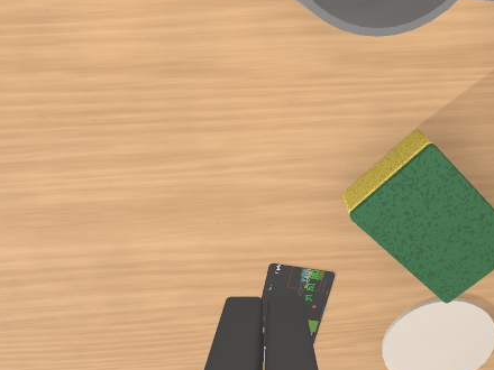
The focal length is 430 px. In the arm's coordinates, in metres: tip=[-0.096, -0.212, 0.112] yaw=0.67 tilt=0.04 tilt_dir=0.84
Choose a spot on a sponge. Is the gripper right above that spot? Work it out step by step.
Sponge: pixel (431, 218)
Where the gripper would land: (266, 93)
Gap right in the picture ≈ 0.108 m
Gap up in the picture ≈ -0.076 m
Picture right, in the arm's axes = (cos(yaw), sin(yaw)) = (cos(0.67), sin(0.67)) = (0.784, 0.621)
Picture up, in the arm's axes = (-sin(yaw), cos(yaw)) = (-0.621, 0.784)
Move = gap right × picture right + gap up × picture up = 0.108 × (0.784, 0.621) + (-0.076) × (-0.621, 0.784) = (0.132, 0.007) m
Goal = tip + move = (-0.096, -0.212) + (0.132, 0.007) = (0.036, -0.205) m
Length of the move = √(0.132² + 0.007²) = 0.132 m
Lined up (within 0.02 m)? 0.132 ≥ 0.02, so no
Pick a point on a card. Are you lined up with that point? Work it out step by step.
Card: pixel (299, 285)
Where the gripper would land: (266, 93)
Gap right in the picture ≈ 0.024 m
Gap up in the picture ≈ -0.155 m
Picture right, in the arm's axes = (cos(yaw), sin(yaw)) = (cos(0.67), sin(0.67)) = (0.784, 0.621)
Picture up, in the arm's axes = (-sin(yaw), cos(yaw)) = (-0.621, 0.784)
Move = gap right × picture right + gap up × picture up = 0.024 × (0.784, 0.621) + (-0.155) × (-0.621, 0.784) = (0.115, -0.107) m
Goal = tip + move = (-0.096, -0.212) + (0.115, -0.107) = (0.019, -0.319) m
Length of the move = √(0.115² + (-0.107)²) = 0.157 m
Lined up (within 0.02 m)? 0.157 ≥ 0.02, so no
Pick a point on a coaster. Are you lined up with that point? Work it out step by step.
Coaster: pixel (438, 342)
Where the gripper would land: (266, 93)
Gap right in the picture ≈ 0.146 m
Gap up in the picture ≈ -0.219 m
Picture right, in the arm's axes = (cos(yaw), sin(yaw)) = (cos(0.67), sin(0.67)) = (0.784, 0.621)
Picture up, in the arm's axes = (-sin(yaw), cos(yaw)) = (-0.621, 0.784)
Move = gap right × picture right + gap up × picture up = 0.146 × (0.784, 0.621) + (-0.219) × (-0.621, 0.784) = (0.250, -0.081) m
Goal = tip + move = (-0.096, -0.212) + (0.250, -0.081) = (0.154, -0.293) m
Length of the move = √(0.250² + (-0.081)²) = 0.263 m
Lined up (within 0.02 m)? 0.263 ≥ 0.02, so no
